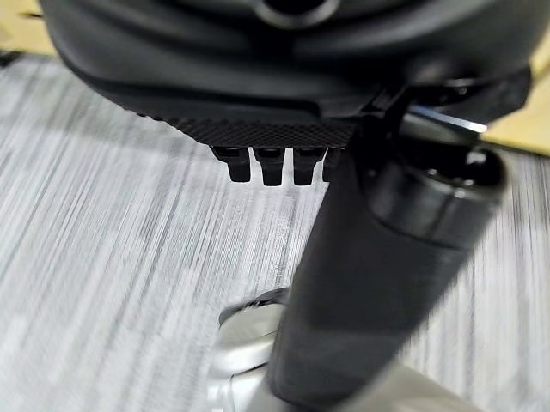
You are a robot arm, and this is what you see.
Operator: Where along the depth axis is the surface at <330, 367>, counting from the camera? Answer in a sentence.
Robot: In camera coordinates, the surface at <330, 367> has a depth of 80 mm.
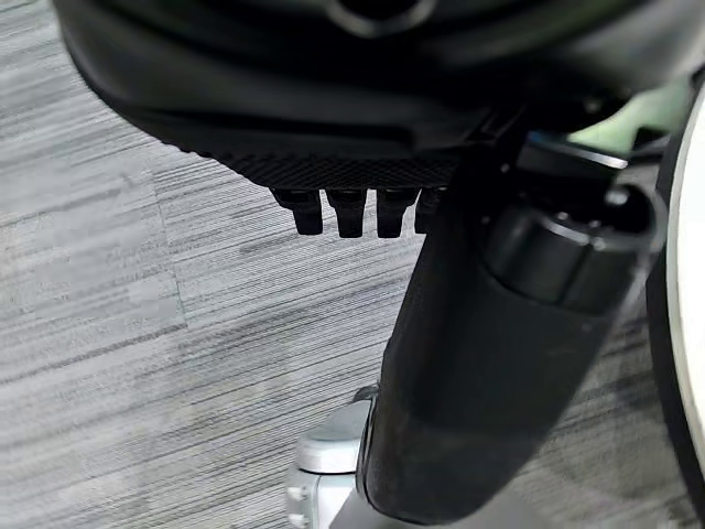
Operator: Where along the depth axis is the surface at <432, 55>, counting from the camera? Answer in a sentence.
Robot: In camera coordinates, the surface at <432, 55> has a depth of 40 mm.
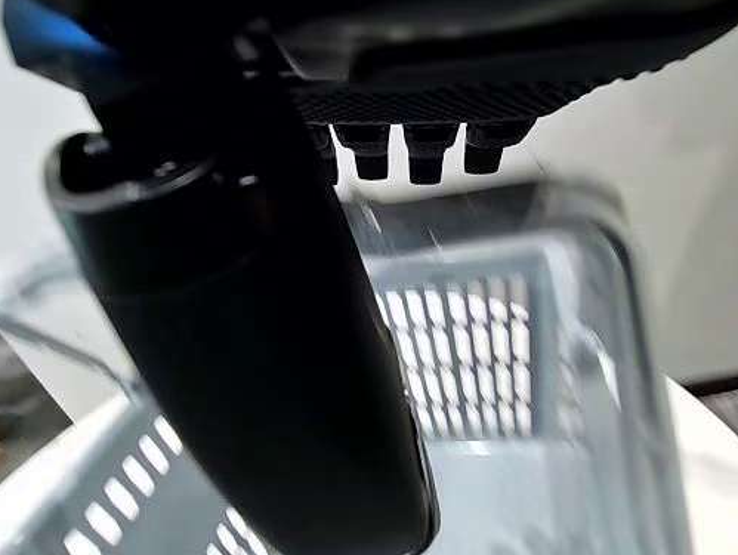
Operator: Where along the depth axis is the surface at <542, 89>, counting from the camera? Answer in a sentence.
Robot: In camera coordinates, the surface at <542, 89> has a depth of 70 mm.
